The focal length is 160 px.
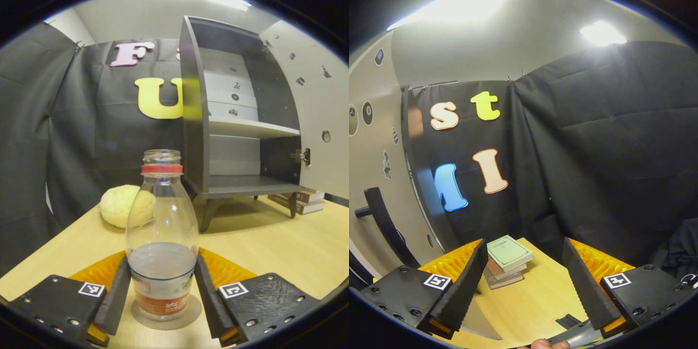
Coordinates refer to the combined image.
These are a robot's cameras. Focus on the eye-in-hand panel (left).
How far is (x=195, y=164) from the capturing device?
46.5cm

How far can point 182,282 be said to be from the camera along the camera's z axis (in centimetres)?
9.8

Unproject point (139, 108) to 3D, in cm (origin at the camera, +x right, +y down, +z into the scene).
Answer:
(-17.6, -38.8, 72.1)

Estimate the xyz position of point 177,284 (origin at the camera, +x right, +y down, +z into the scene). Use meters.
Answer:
(0.004, 0.100, 0.095)

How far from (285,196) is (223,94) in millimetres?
594

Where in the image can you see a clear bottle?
(162, 232)

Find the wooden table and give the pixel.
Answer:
(289, 247)

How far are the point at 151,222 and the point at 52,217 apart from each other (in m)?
0.883

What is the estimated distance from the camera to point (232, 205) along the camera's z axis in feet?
2.029

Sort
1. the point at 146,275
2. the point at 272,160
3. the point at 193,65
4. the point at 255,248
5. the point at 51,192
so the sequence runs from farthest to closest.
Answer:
the point at 51,192 → the point at 272,160 → the point at 193,65 → the point at 255,248 → the point at 146,275

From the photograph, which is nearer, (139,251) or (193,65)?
(139,251)

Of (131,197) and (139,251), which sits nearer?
(139,251)

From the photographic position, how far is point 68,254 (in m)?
0.252

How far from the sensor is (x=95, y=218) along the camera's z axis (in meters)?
0.465

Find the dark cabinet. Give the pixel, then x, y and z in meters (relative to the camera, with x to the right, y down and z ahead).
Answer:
(236, 121), at (0.163, -0.158, 0.359)

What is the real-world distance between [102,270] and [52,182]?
2.693ft

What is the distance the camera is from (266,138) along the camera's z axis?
1.861 feet

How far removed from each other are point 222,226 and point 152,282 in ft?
1.297

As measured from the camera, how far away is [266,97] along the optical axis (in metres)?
0.534

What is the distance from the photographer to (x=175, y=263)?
9.4 centimetres

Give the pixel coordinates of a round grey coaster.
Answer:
(168,325)

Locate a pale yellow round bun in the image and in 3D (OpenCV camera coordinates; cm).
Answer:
(120, 205), at (-14.3, 9.4, 38.3)
